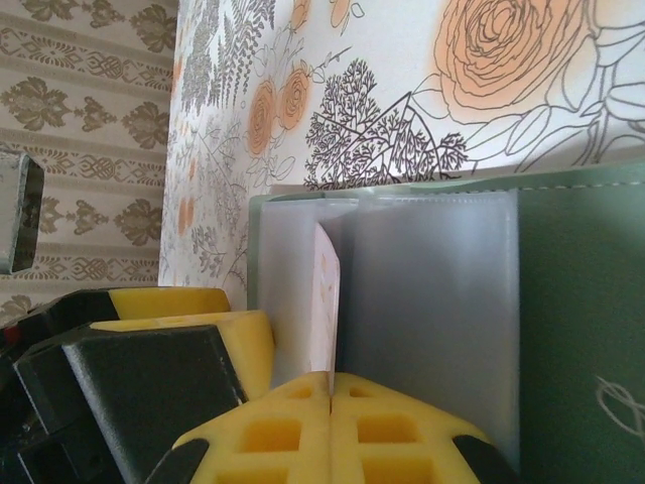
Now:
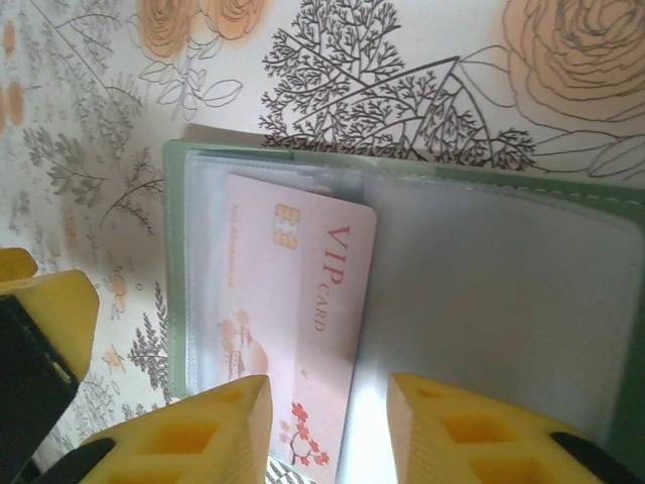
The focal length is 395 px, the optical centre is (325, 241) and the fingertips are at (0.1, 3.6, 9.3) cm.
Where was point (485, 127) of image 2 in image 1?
[431, 139]
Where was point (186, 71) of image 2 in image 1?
[268, 159]
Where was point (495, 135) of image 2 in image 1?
[438, 143]
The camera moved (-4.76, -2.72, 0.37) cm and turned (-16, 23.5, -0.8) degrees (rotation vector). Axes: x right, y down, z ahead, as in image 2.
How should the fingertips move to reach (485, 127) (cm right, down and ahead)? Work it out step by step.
Match in image 1: (431, 139)
Lens distortion: small
Corrected for the turn = (431, 139) rotated by (16, -23.5, 0.8) degrees = (270, 12)
Disparity in x = 270 - 485 = -215 px
Pixels from centre = 270 - 325 = -55 px
Depth = (focal length * move right - pixels from centre * move ahead) / disparity = (395 * (-4.76) - (-55) * 0.37) / (-215) = (-1880.2 - (-20.35)) / (-215) = -1859.85 / (-215) = 8.7 cm
Right of the camera = (x - centre x) * depth / focal length = (485 - 325) * 8.7 / 395 = 3.5 cm
Down from the camera = (y - centre y) * depth / focal length = (127 - 241) * 8.7 / 395 = -2.5 cm
From the fingertips = (right, down, depth) - fingertips = (3.5, -2.5, 8.7) - (0.1, 3.6, 9.3) = (3.4, -6.1, -0.6) cm
If I closed now, would that point be between the fingertips? no
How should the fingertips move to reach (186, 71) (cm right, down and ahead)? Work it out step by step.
Match in image 1: (268, 159)
Lens distortion: small
Corrected for the turn = (268, 159) rotated by (16, -23.5, 0.8) degrees = (63, 2)
Disparity in x = 63 - 186 = -123 px
Pixels from centre = 63 - 325 = -262 px
Depth = (focal length * move right - pixels from centre * move ahead) / disparity = (395 * (-4.76) - (-262) * 0.37) / (-123) = (-1880.2 - (-96.94)) / (-123) = -1783.26 / (-123) = 14.5 cm
Right of the camera = (x - centre x) * depth / focal length = (186 - 325) * 14.5 / 395 = -5.1 cm
Down from the camera = (y - centre y) * depth / focal length = (71 - 241) * 14.5 / 395 = -6.2 cm
From the fingertips = (right, down, depth) - fingertips = (-5.1, -6.2, 14.5) - (0.1, 3.6, 9.3) = (-5.2, -9.8, 5.2) cm
If I closed now, would that point be between the fingertips? no
